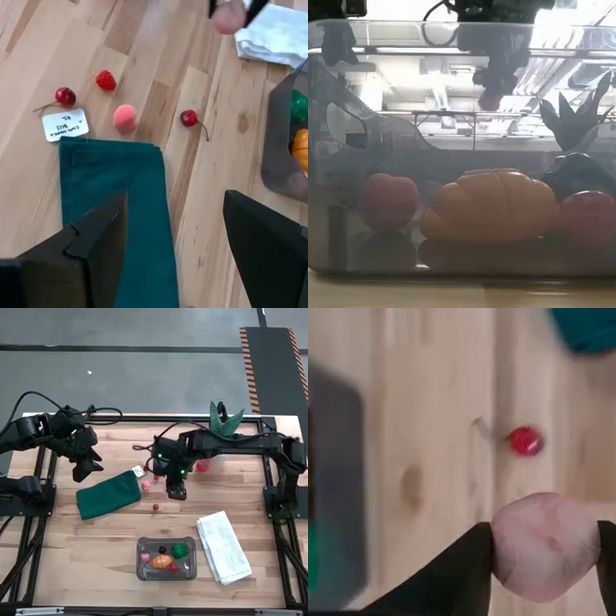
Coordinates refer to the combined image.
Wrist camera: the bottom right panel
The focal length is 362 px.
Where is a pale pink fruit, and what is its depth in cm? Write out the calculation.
Position in the image: (544, 544)
Opposite edges: (542, 492), (550, 601)
Size in pixels = √((550 - 542)² + (601 - 492)²) = 109 px
Actual size ≈ 3.0 cm
Distance from the camera = focal length × actual size / size in pixels = 362 × 3.0 / 109 = 10.0 cm
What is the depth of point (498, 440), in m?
0.260
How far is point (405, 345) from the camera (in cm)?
27.6
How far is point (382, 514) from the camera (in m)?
0.283
